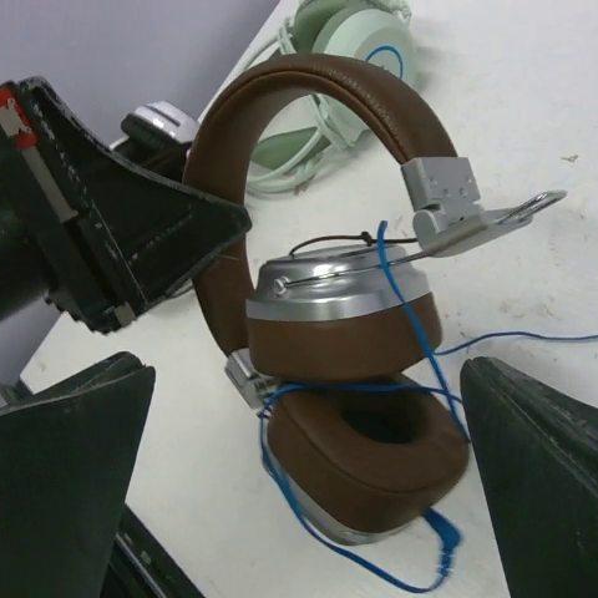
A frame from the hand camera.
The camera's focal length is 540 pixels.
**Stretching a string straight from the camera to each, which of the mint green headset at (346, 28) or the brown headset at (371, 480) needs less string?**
the brown headset

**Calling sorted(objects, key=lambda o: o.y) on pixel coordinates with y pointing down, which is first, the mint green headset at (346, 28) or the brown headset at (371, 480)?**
the mint green headset

